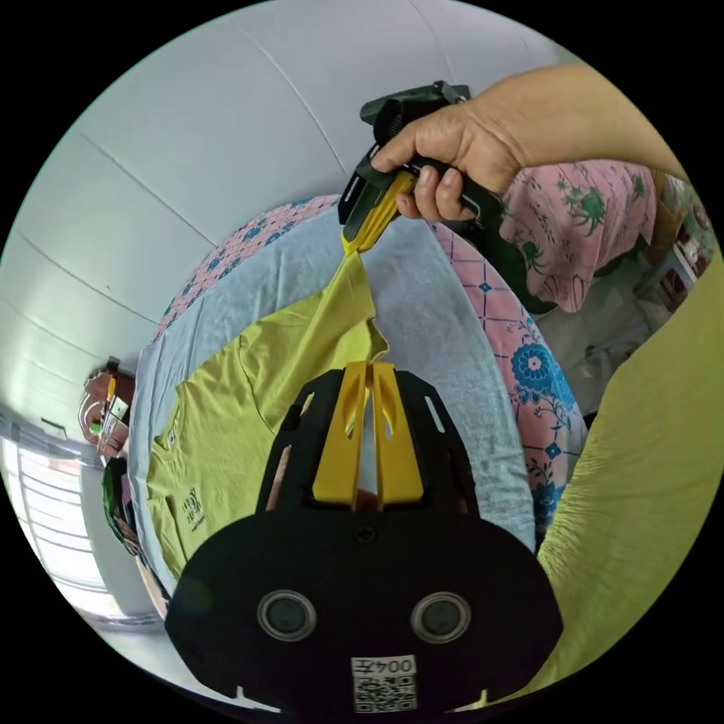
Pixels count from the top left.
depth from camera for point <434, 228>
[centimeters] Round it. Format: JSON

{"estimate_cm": 36}

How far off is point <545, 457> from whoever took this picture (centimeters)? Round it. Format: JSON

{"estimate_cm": 20}

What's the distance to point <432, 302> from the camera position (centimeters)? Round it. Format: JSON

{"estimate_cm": 31}

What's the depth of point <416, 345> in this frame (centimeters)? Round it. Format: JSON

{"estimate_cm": 30}

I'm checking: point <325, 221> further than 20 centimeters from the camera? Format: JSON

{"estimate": true}

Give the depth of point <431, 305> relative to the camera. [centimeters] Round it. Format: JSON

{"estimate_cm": 31}

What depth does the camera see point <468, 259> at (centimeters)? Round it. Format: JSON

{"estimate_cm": 31}

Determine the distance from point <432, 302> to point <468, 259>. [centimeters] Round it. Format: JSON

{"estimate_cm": 12}

